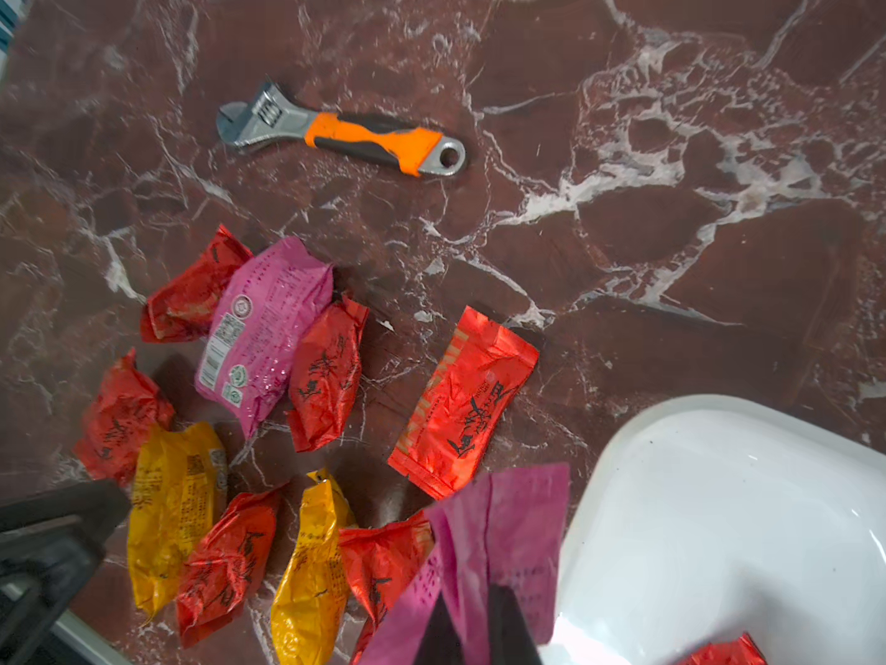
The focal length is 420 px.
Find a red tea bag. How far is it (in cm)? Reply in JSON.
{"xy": [485, 366], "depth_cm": 25.7}
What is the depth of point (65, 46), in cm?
38.1
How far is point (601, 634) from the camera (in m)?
0.238
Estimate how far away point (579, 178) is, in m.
0.259
